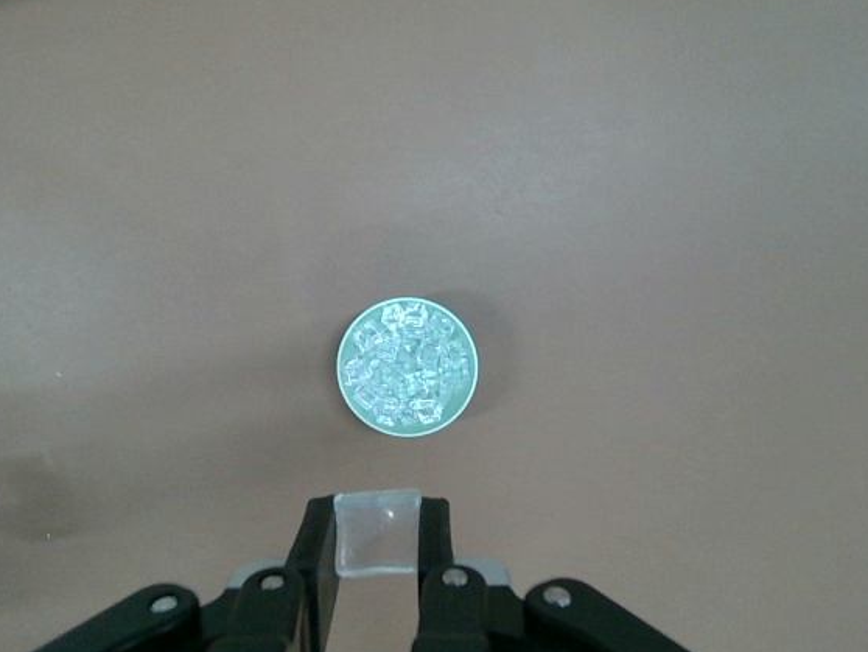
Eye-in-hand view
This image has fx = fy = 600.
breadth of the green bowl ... 133 millimetres.
